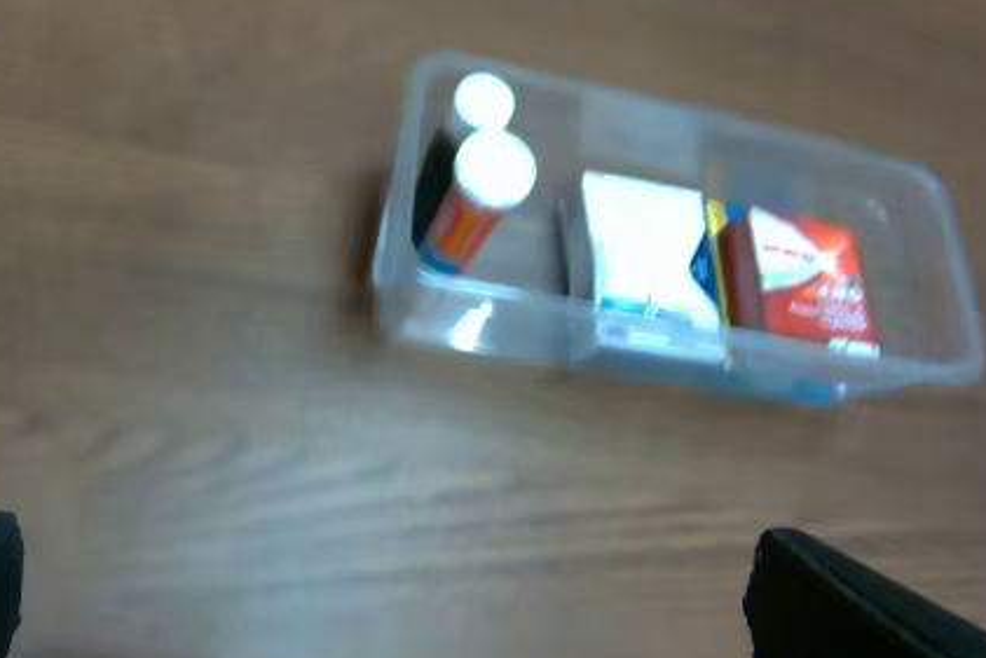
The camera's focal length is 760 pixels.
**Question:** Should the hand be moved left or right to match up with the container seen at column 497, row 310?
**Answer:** Right.

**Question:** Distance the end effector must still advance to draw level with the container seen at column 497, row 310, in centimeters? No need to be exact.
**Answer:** 25 centimetres.

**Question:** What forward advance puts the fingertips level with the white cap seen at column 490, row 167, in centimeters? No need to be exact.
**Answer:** 24 centimetres.

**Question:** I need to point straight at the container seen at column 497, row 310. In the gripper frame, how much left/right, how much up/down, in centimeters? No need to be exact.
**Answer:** Right: 5 centimetres, down: 10 centimetres.

